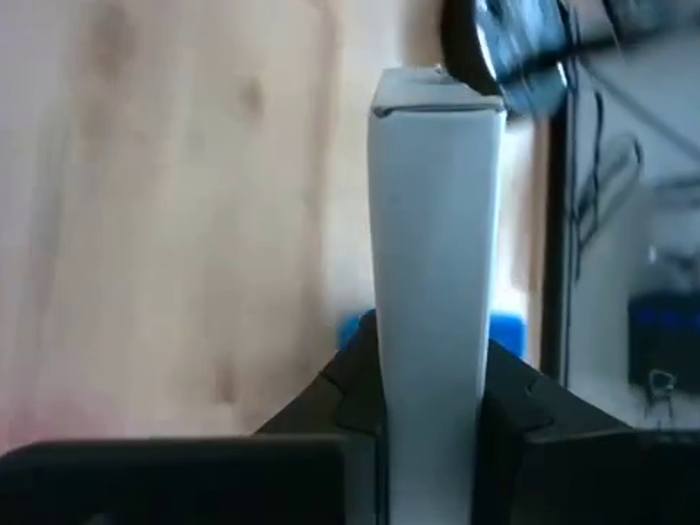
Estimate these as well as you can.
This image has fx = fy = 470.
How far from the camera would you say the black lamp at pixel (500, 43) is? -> Around 13.4 in.
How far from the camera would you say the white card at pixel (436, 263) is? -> Around 2.4 in.
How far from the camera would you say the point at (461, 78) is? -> Around 13.2 in.
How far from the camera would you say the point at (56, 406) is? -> Around 7.8 in.
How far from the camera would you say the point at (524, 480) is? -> Around 2.4 in.
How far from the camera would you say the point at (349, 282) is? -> Around 11.3 in.
